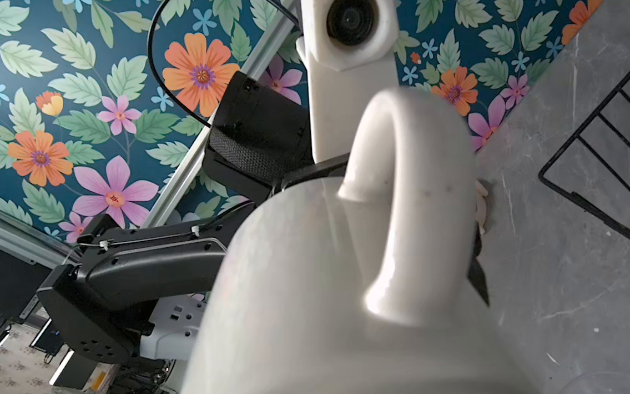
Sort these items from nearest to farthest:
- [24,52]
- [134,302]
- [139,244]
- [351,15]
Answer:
[351,15]
[139,244]
[134,302]
[24,52]

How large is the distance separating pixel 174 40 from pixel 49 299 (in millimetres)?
416

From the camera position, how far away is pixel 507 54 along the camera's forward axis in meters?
0.676

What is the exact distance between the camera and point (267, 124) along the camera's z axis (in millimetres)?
246

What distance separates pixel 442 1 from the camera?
25.23 inches

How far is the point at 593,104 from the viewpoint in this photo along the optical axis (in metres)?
0.489

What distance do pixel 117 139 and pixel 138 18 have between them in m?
0.184

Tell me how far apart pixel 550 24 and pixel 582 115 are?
0.259 metres

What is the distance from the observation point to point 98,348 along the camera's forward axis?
0.405 m

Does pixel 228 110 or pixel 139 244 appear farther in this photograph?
pixel 139 244

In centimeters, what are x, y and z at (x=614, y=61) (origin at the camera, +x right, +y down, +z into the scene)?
(42.8, -18.1, 49.7)

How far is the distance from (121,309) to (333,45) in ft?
1.138

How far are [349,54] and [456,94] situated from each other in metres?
0.604

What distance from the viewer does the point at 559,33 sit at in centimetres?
66.8

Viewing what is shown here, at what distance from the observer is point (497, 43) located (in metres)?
0.669

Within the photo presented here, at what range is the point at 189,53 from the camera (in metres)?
0.641

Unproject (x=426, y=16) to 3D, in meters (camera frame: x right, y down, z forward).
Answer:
(0.198, -0.290, 0.648)

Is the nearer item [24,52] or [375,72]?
[375,72]

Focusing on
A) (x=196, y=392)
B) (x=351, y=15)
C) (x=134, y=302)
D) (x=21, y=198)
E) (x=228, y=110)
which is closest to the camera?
(x=196, y=392)

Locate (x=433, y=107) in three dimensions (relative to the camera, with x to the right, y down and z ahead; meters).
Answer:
(0.023, -0.016, 0.070)

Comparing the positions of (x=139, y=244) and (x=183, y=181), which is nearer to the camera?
(x=139, y=244)

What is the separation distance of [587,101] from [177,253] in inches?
22.00

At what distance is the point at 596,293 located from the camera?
0.355 meters
